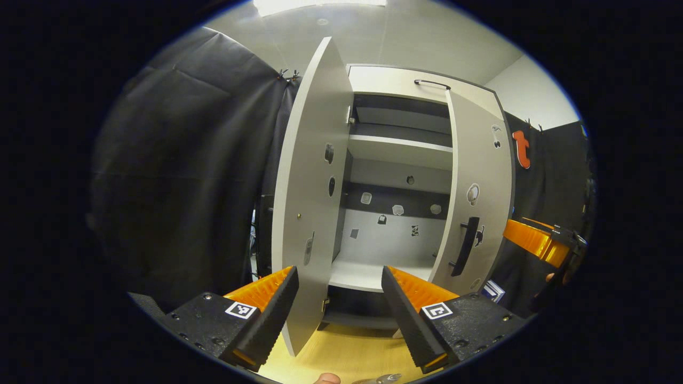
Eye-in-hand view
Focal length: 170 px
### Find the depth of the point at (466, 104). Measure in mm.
195 mm

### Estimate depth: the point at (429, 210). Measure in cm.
60.2 cm

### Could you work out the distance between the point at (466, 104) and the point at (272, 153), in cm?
76.2 cm

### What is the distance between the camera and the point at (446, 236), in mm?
200 mm

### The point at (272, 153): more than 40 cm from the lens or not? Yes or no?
Yes

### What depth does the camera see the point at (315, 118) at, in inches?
7.8 in

